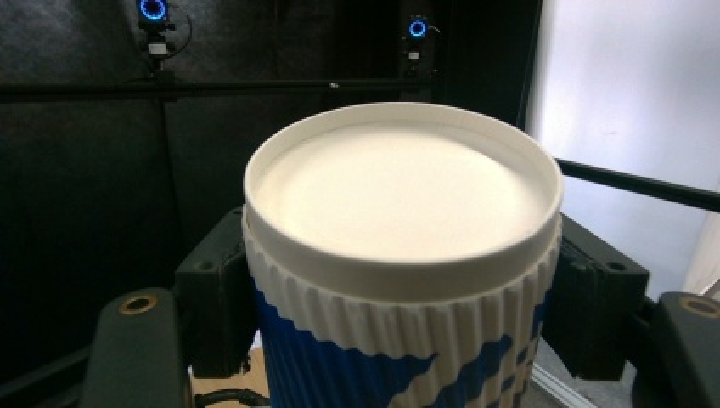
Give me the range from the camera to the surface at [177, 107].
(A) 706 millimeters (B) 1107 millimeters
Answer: (B)
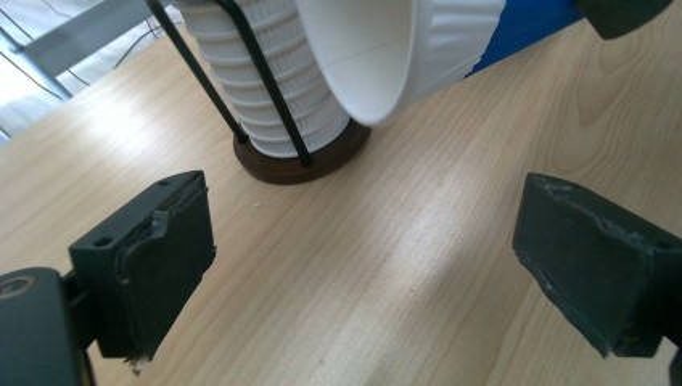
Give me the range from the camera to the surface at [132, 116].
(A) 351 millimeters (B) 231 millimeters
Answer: (A)
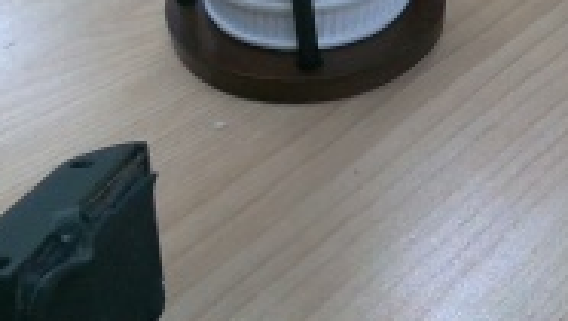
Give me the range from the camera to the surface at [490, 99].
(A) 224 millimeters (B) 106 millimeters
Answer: (A)
